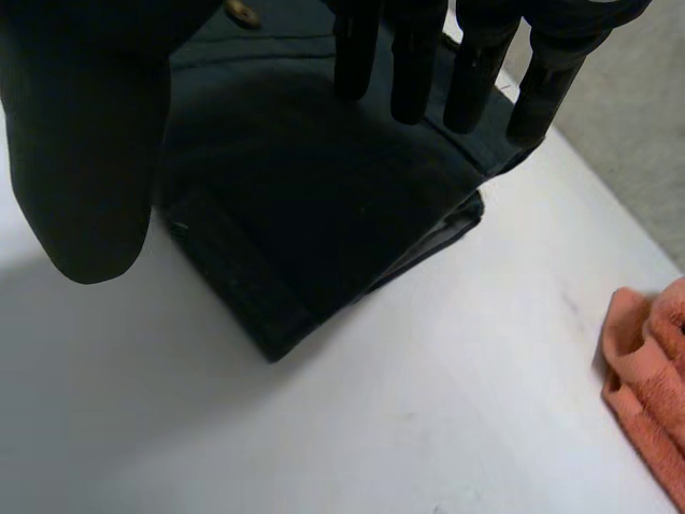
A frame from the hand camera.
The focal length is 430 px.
Measured from the camera, the farther of the surface at column 619, row 338 and the surface at column 513, row 171 is the surface at column 513, row 171.
Of the surface at column 429, row 442 and the surface at column 61, row 499, the shallower in depth is the surface at column 61, row 499.
The distance between the lens and the surface at column 168, row 315 is 13.3 centimetres.
The additional distance from the camera to the surface at column 537, row 204, beyond the surface at column 197, row 394, is 25.2 centimetres.
Straight-line distance, the surface at column 537, row 204 to the surface at column 429, row 442: 28.0 centimetres.
The surface at column 513, row 171 and the surface at column 168, row 315 sit about 34.4 centimetres from each other.
The surface at column 197, row 394 and the surface at column 619, row 338 are 28.9 centimetres apart.
